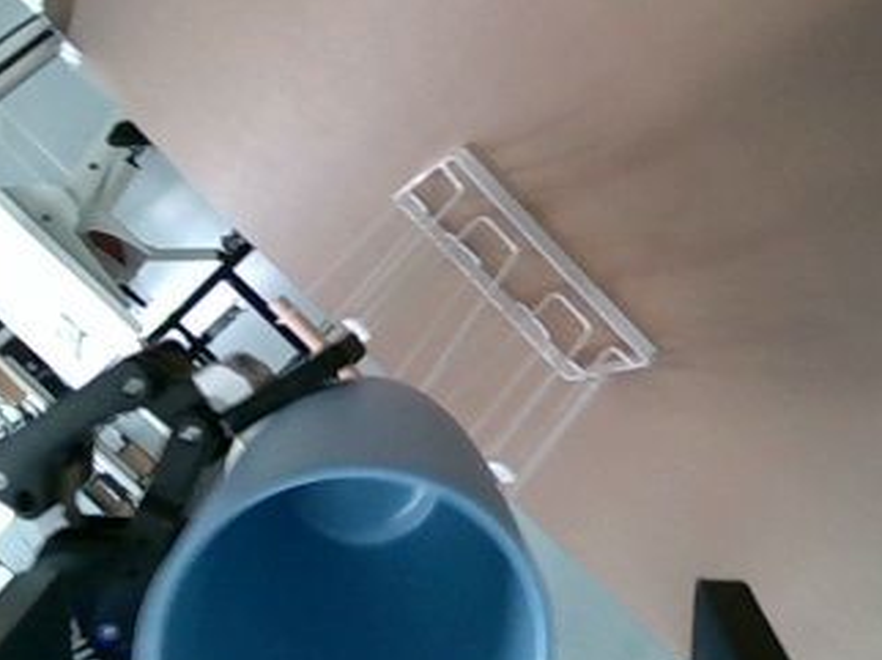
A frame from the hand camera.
(1) Give me the fingertip distance to the light-blue cup seen at (341,650). Answer in inches.
Solution: around 5 inches
